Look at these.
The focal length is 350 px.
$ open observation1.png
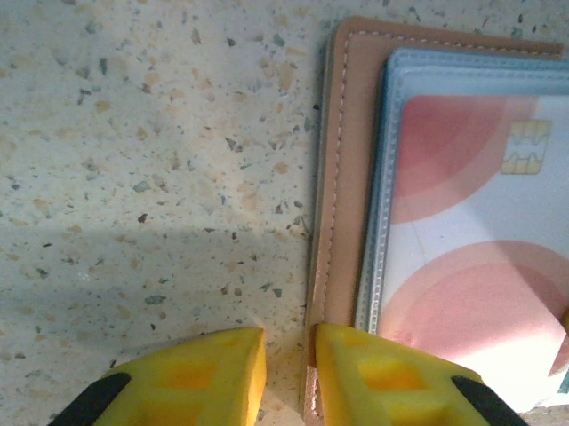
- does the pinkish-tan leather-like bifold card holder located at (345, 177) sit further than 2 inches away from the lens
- Yes.
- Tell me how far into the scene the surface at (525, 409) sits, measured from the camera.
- 4.1 inches.
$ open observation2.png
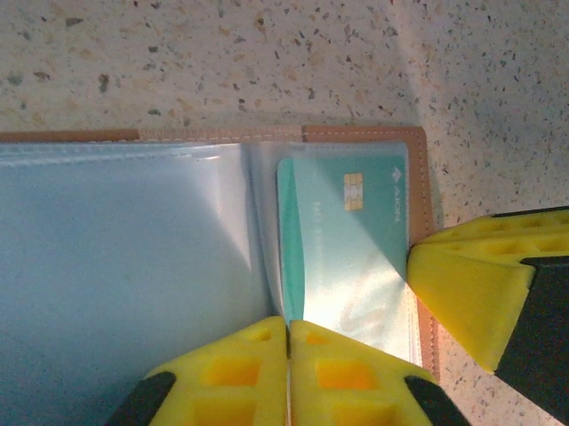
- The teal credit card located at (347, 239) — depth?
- 4.1 inches.
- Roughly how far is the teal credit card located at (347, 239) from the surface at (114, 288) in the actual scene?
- 2.5 inches.
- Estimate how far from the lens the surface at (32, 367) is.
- 2.8 inches.
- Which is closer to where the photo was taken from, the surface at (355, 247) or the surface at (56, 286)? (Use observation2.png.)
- The surface at (56, 286).
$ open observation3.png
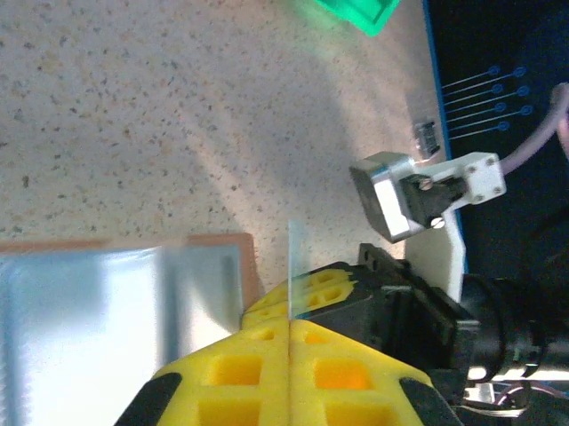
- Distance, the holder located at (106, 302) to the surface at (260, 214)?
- 4.1 inches.
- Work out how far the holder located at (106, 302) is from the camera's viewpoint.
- 5.6 inches.
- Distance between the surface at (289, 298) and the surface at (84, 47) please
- 5.9 inches.
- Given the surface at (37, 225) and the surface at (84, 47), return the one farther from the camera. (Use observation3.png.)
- The surface at (84, 47).
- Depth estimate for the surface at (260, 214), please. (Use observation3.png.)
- 8.8 inches.
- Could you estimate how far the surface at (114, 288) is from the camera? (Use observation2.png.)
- 3.0 inches.
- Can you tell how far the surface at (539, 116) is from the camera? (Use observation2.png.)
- 6.9 inches.
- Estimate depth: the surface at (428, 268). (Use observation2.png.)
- 4.6 inches.
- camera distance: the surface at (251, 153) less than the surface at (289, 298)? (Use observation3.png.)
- No.
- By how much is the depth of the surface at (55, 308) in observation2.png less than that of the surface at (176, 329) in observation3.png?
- 3.7 inches.
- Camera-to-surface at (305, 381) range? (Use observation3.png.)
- 2.4 inches.
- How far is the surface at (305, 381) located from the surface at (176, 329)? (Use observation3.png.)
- 4.8 inches.
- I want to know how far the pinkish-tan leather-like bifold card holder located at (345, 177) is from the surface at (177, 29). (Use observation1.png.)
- 1.8 inches.
